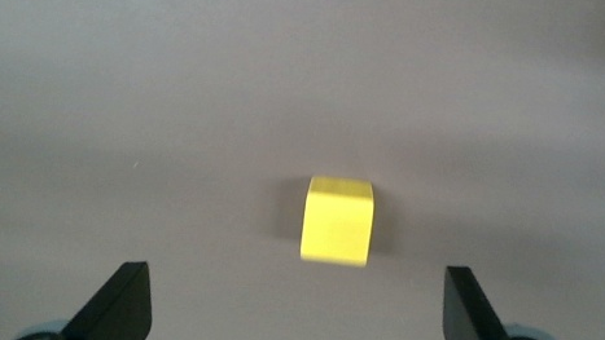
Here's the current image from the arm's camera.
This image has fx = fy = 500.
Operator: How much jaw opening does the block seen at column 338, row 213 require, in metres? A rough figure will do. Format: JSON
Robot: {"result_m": 0.05}
